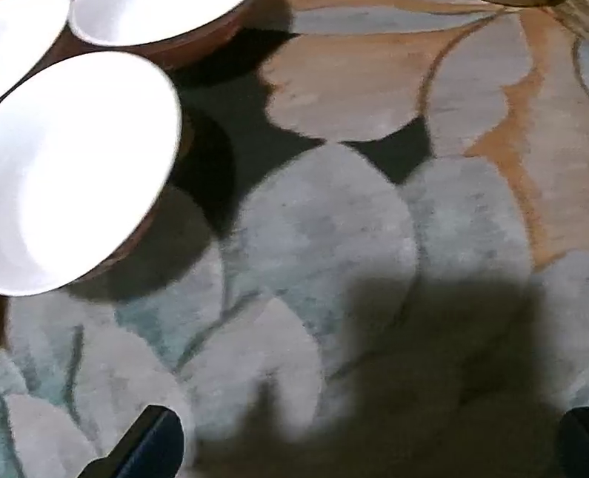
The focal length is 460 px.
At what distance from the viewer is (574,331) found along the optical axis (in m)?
0.18

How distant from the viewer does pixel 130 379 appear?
0.18m

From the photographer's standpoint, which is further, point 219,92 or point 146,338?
point 219,92

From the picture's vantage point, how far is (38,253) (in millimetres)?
188

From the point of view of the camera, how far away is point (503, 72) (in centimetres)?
23.8

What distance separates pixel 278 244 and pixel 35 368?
0.13 metres

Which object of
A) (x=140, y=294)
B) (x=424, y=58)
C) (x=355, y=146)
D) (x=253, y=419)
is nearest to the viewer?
(x=253, y=419)

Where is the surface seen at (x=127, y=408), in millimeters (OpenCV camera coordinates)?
(-73, 68, 175)

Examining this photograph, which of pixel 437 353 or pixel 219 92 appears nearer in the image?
pixel 437 353

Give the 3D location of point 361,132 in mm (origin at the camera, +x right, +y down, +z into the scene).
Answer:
(32, -53, 221)

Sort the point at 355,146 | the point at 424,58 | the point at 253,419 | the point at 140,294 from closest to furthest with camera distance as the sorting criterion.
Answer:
the point at 253,419 < the point at 140,294 < the point at 355,146 < the point at 424,58

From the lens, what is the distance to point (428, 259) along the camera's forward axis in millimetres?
194

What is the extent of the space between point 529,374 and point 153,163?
17.7 centimetres

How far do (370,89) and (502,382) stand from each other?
0.529 feet

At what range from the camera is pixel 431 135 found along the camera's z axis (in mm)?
220

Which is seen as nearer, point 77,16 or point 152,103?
point 152,103

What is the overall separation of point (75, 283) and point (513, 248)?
204 millimetres

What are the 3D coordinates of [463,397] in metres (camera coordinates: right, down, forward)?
(0.068, 0.065, 0.169)

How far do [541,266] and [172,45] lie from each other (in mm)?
201

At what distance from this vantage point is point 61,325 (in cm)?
19.0

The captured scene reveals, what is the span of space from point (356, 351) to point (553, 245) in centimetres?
10.8

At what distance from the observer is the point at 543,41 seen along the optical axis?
250 millimetres

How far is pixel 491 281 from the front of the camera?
0.19 m
